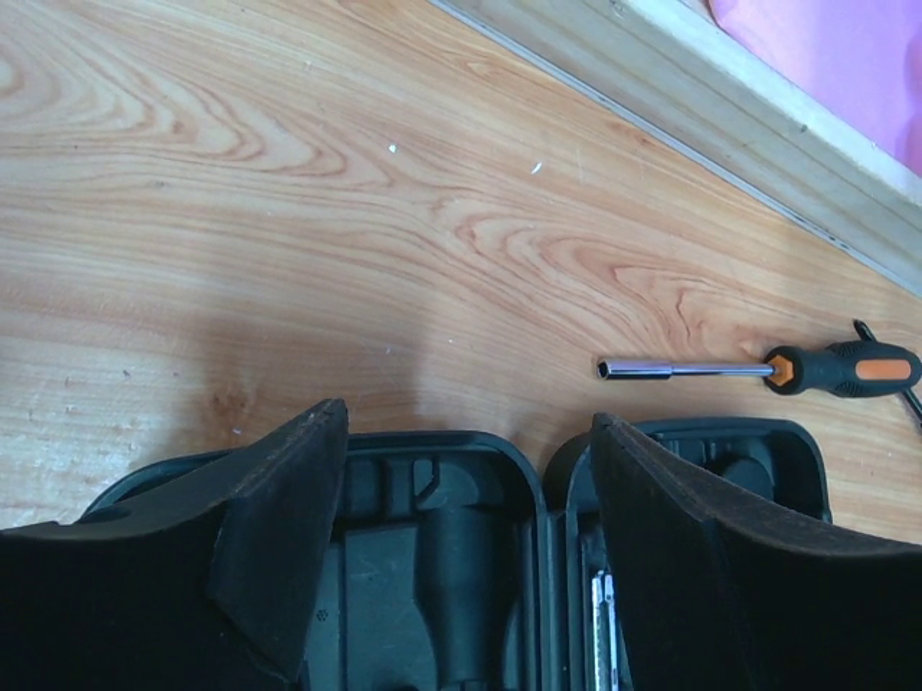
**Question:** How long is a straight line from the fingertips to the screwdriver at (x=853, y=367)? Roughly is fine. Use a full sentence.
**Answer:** Distance from the claw tips to the screwdriver at (x=853, y=367) is estimated at 23 cm.

